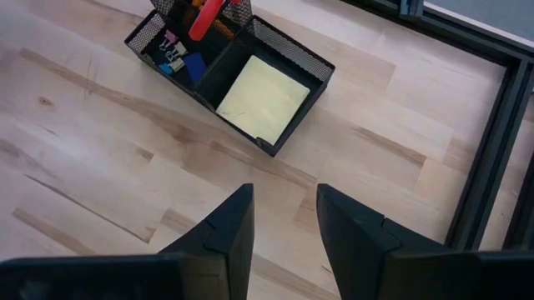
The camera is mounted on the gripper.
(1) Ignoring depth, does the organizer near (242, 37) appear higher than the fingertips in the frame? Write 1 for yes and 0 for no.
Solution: 1
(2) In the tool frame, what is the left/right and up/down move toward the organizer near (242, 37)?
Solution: left 36 millimetres; up 65 millimetres
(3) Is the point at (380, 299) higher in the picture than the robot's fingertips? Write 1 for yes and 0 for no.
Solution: 0
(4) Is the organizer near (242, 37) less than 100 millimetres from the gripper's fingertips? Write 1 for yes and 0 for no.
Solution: 0
